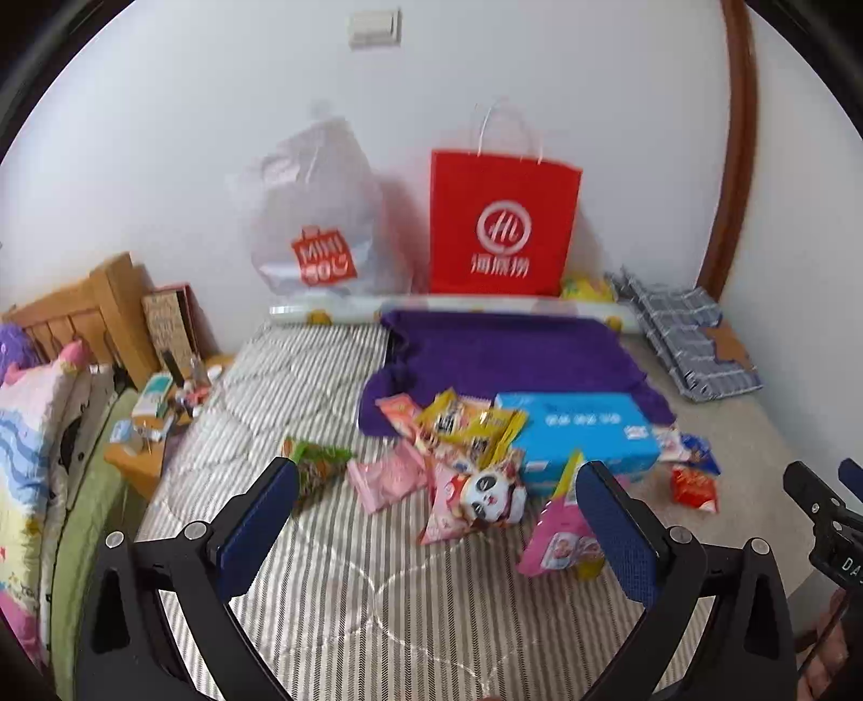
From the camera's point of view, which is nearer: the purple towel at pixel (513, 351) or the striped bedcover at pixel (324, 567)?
striped bedcover

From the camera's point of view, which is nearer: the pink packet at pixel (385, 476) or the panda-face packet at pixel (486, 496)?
panda-face packet

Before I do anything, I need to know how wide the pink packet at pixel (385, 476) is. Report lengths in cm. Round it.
4

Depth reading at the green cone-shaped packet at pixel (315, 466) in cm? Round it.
26

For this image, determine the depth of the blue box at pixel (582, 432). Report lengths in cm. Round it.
27

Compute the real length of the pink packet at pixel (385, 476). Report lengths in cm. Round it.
7

